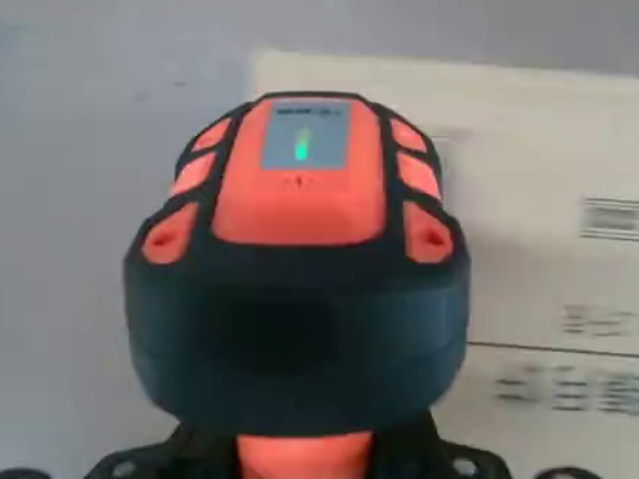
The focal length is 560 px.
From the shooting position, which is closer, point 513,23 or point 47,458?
point 513,23

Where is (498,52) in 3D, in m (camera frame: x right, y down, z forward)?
(0.139, -0.146, 0.417)

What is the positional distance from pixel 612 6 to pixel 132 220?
0.415 m

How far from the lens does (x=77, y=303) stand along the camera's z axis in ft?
1.557

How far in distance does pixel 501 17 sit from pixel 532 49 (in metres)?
0.035

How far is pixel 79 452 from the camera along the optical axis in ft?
1.621

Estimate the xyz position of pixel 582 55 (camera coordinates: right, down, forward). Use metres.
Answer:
(0.204, -0.143, 0.412)

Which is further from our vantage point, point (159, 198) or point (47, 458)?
point (47, 458)

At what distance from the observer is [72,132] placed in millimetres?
454

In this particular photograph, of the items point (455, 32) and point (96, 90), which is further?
point (96, 90)

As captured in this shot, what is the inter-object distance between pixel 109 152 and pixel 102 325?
145 millimetres

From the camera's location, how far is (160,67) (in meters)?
0.440

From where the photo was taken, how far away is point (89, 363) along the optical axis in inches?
18.97

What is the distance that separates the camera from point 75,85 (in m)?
0.448

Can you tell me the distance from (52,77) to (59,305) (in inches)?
7.35

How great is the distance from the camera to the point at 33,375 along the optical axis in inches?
19.18

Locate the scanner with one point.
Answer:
(303, 260)

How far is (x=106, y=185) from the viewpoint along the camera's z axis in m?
0.458
